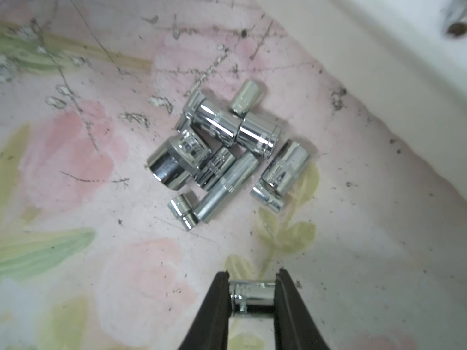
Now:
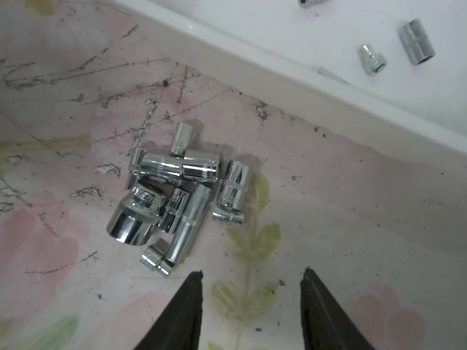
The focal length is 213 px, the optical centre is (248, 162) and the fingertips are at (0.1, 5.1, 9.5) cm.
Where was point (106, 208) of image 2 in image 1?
[149, 141]
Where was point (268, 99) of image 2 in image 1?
[353, 88]
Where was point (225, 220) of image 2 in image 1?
[263, 199]
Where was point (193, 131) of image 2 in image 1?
[259, 94]
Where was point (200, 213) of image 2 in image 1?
[240, 181]
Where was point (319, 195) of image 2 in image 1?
[370, 212]
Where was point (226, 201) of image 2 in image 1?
[272, 180]
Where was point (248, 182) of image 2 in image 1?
[301, 169]
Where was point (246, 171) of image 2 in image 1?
[304, 157]
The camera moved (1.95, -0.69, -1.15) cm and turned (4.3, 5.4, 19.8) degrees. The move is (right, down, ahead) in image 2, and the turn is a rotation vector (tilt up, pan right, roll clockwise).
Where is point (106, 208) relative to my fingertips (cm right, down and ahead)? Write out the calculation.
In image 1: (149, 141)
Lens distortion: small
With the camera's turn undone = (149, 141) rotated by (-4.3, -5.4, -19.8) degrees = (125, 196)
Shift in x = 125 − 106 = 19 px
Pixels from centre = 125 − 248 = -123 px
Depth = (focal length × move right − pixels from centre × move ahead) / shift = (213 × 1.95 − (-123) × (-1.15)) / 19 = (415.35 − 141.45) / 19 = 273.9 / 19 = 14.4 cm
Right of the camera ≈ -9.6 cm
Down from the camera ≈ 2.9 cm
From the fingertips = (right, down, depth) − fingertips = (-9.6, 2.9, 14.4) − (0.1, 5.1, 9.5) = (-9.7, -2.2, 4.9) cm
Between the fingers? no
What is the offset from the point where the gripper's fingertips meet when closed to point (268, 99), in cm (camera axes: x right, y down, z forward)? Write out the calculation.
In image 1: (353, 88)
Lens distortion: small
With the camera's turn undone = (353, 88) rotated by (-4.3, -5.4, -19.8) degrees = (301, 82)
Shift in x = 301 − 268 = 33 px
Pixels from centre = 301 − 248 = 53 px
Depth = (focal length × move right − pixels from centre × move ahead) / shift = (213 × 1.95 − 53 × (-1.15)) / 33 = (415.35 − (-60.95)) / 33 = 476.3 / 33 = 14.4 cm
Right of the camera ≈ 1.3 cm
Down from the camera ≈ -3.9 cm
From the fingertips = (right, down, depth) − fingertips = (1.3, -3.9, 14.4) − (0.1, 5.1, 9.5) = (1.2, -9.0, 4.9) cm
Between the fingers? no
